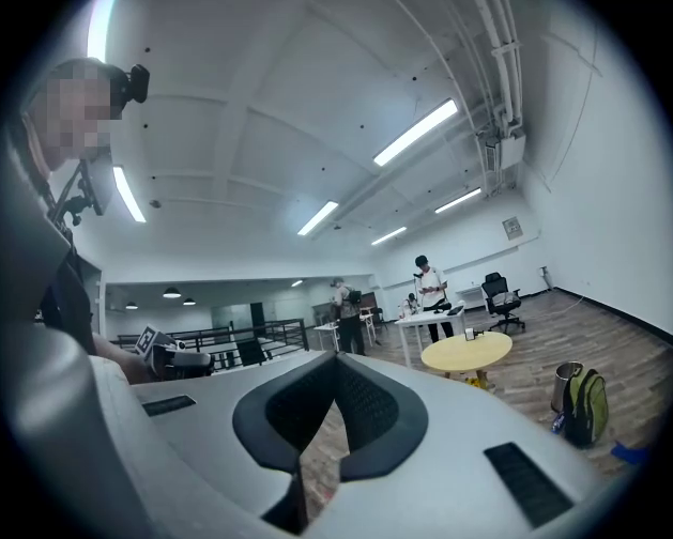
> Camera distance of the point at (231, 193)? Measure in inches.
approx. 120.7 in
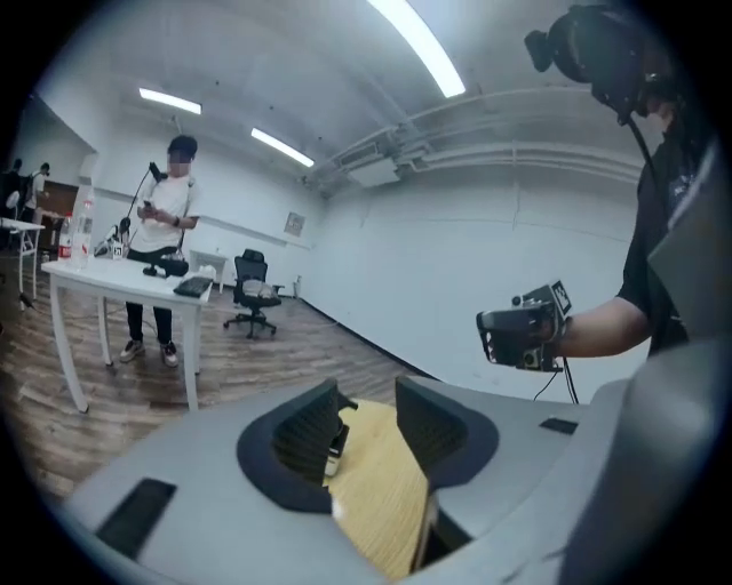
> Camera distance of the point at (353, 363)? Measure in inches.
approx. 84.1 in
